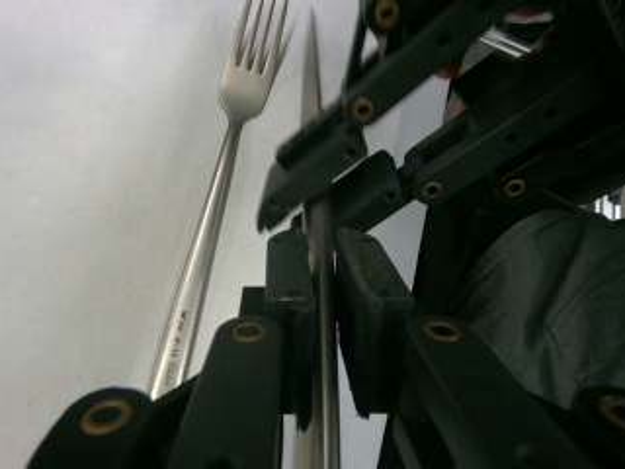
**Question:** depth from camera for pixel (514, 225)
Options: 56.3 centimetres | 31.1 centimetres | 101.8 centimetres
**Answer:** 31.1 centimetres

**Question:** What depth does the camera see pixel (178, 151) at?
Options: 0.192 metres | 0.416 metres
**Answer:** 0.192 metres

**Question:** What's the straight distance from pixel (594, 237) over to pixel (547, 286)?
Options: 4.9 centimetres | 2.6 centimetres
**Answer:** 4.9 centimetres

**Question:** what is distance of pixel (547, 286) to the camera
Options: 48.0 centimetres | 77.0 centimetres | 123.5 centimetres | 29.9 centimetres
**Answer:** 29.9 centimetres

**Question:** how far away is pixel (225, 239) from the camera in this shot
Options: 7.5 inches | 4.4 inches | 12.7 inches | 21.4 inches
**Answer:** 7.5 inches

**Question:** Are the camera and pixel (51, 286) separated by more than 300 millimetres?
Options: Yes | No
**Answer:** No

